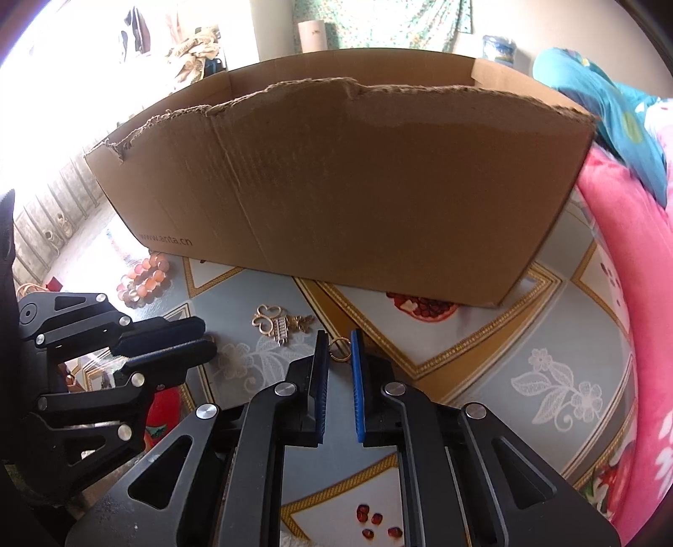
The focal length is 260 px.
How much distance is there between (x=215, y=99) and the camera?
0.766 ft

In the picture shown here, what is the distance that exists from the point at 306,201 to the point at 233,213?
4.7 centimetres

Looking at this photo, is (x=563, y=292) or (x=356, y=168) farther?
(x=563, y=292)

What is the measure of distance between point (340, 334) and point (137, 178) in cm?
16.1

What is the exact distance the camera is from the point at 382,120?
0.069 m

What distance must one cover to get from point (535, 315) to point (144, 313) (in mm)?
270

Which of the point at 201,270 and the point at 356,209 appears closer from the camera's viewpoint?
the point at 356,209

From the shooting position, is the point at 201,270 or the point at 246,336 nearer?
the point at 246,336

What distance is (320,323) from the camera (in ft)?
0.466

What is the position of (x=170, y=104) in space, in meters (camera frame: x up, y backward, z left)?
(0.179, -0.177, 0.180)

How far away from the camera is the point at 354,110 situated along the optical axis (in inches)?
2.70

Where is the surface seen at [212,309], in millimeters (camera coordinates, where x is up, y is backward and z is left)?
(-21, -154, 86)

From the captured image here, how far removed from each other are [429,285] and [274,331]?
0.292ft

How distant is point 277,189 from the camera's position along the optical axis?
0.104 metres

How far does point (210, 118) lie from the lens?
0.078 meters

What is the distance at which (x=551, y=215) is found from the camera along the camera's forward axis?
7.5cm

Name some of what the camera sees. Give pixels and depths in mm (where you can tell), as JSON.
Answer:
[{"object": "gold butterfly brooch", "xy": [278, 321], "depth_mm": 145}, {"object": "pink blanket", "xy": [631, 274]}, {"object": "torn cardboard box", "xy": [358, 189], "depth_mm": 95}, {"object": "pink bead bracelet", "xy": [145, 278]}]

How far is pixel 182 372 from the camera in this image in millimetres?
109
